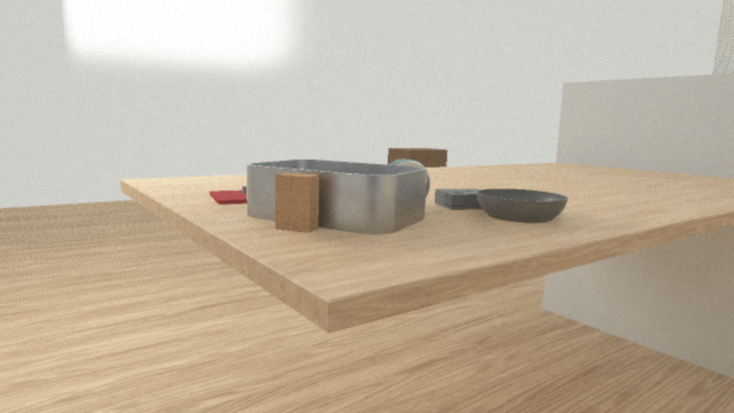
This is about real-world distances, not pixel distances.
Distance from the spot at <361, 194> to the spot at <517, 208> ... 10.0 in
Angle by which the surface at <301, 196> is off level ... 90 deg
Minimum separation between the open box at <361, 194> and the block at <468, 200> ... 3.5 in
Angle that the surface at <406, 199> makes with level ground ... 90 deg
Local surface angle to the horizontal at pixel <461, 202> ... 90 deg
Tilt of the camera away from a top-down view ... 80 deg
